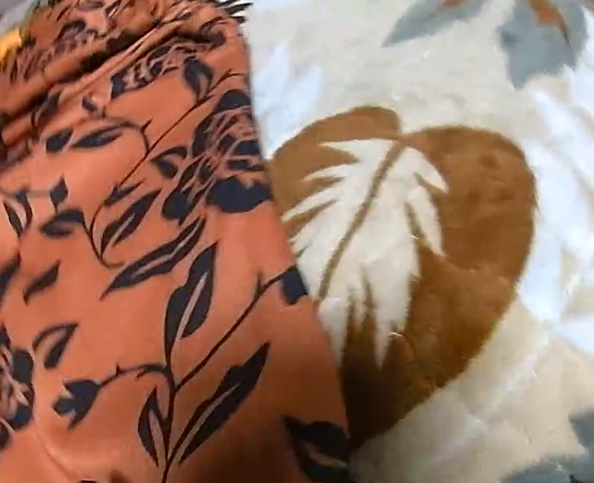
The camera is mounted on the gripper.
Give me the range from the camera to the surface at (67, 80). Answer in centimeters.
26.2
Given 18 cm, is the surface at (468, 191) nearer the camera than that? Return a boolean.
True
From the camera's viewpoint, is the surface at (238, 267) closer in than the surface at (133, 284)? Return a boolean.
True
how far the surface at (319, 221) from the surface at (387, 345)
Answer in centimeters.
4.6
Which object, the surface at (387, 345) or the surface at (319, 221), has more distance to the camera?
surface at (319, 221)
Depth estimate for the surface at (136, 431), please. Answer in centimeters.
11.5
